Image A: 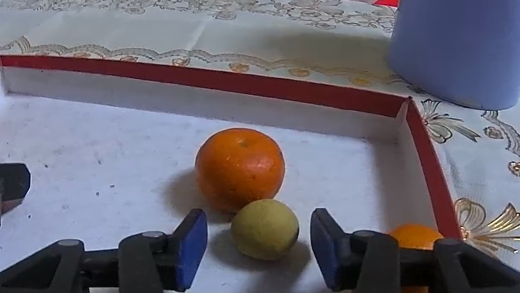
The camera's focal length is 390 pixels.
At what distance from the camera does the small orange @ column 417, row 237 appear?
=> About 12.5 cm.
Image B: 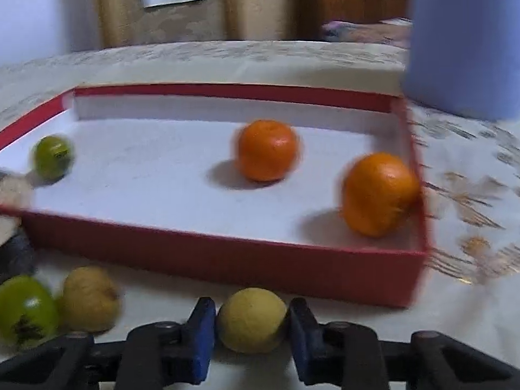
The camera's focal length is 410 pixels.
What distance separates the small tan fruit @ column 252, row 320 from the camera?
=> Its depth is about 13.3 cm.
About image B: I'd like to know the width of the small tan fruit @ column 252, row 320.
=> 2.3 cm or so.
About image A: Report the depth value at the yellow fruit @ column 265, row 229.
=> Looks like 15.4 cm.
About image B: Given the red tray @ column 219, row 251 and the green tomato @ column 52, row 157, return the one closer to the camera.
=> Going with the red tray.
